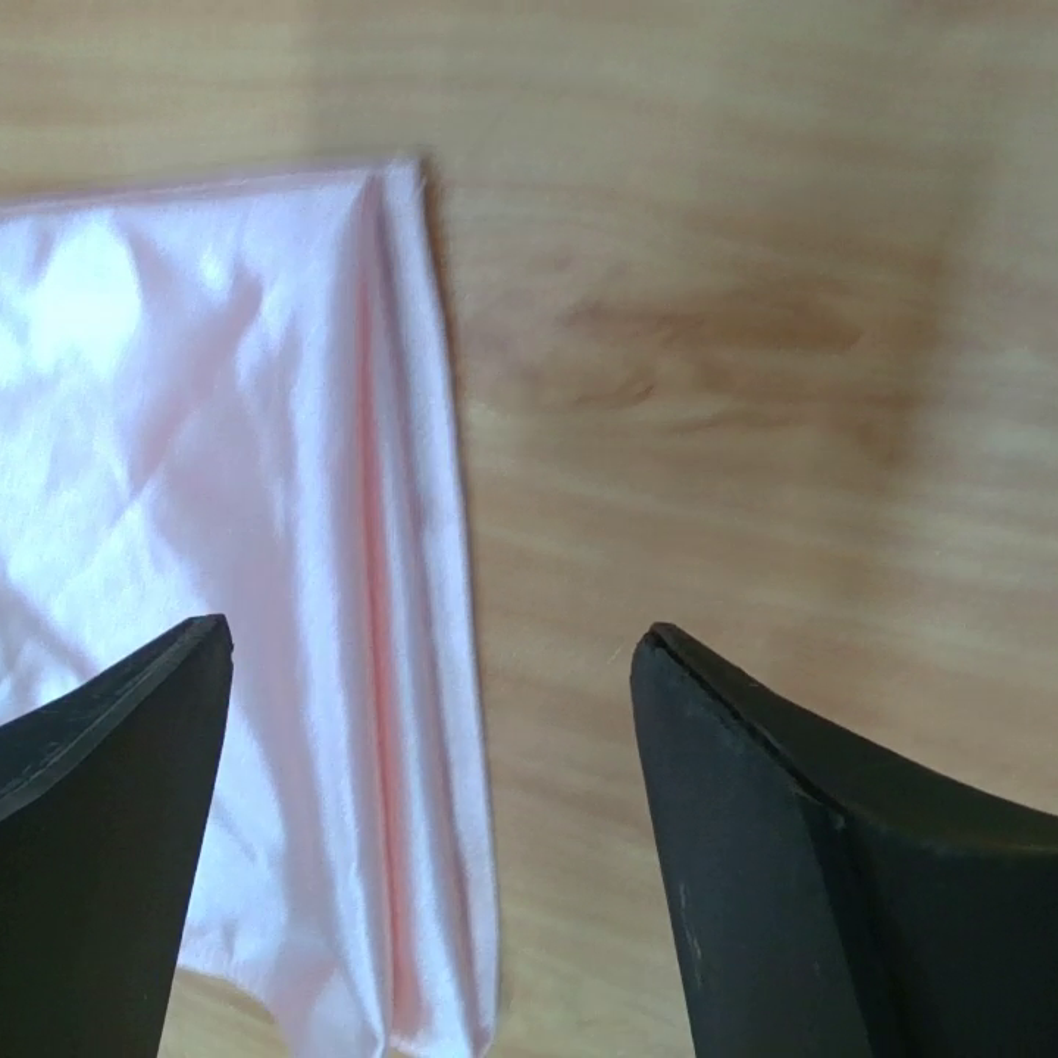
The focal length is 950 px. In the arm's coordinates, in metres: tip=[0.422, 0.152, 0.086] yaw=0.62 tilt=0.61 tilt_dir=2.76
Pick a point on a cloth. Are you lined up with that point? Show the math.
Cloth: at (59, 420)
Going straight down, the gripper lands at: (538, 495)
Offset right in the image ≈ -0.131 m
Offset up in the image ≈ 0.005 m
Image right, in the arm's axes = (cos(yaw), sin(yaw)) = (cos(0.62), sin(0.62)) = (0.814, 0.581)
Image up, in the arm's axes = (-sin(yaw), cos(yaw)) = (-0.581, 0.814)
Move = offset right · image right + offset up · image up = -0.131 · (0.814, 0.581) + 0.005 · (-0.581, 0.814) = (-0.110, -0.072) m
New position = tip + move = (0.422, 0.152) + (-0.110, -0.072) = (0.312, 0.080) m
Length of the move = √((-0.110)² + (-0.072)²) = 0.131 m
Lined up (within 0.02 m)? 0.131 ≥ 0.02, so no
